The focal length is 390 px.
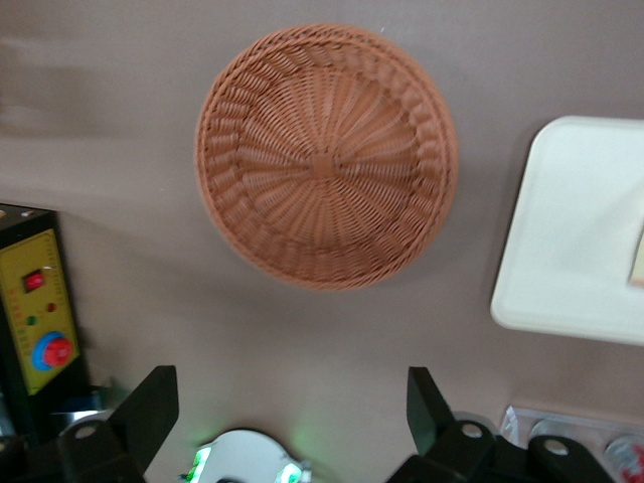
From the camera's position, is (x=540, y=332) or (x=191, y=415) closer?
(x=540, y=332)

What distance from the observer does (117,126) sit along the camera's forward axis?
505mm

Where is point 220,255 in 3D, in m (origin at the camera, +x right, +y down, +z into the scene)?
(-0.148, 0.012, 0.556)

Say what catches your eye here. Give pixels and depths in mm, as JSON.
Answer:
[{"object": "basket", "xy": [328, 157], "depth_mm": 464}, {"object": "yellow panel", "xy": [41, 312], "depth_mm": 562}, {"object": "tray", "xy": [574, 231], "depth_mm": 465}]

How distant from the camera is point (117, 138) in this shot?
0.51m

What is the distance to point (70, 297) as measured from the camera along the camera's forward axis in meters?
0.63

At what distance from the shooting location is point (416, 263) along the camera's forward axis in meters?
0.51

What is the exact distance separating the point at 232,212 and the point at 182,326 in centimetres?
23.9

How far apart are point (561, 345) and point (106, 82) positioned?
0.69 meters

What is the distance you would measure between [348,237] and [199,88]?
0.848ft

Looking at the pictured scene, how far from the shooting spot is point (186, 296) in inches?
23.31

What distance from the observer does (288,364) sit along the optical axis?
2.007ft

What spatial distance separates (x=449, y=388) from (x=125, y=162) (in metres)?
0.56

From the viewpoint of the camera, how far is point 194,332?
616 millimetres

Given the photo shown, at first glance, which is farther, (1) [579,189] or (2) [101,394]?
(2) [101,394]

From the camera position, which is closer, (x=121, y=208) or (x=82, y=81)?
(x=82, y=81)

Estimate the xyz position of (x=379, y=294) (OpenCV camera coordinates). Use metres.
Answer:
(0.076, 0.066, 0.539)

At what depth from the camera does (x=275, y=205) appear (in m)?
0.50
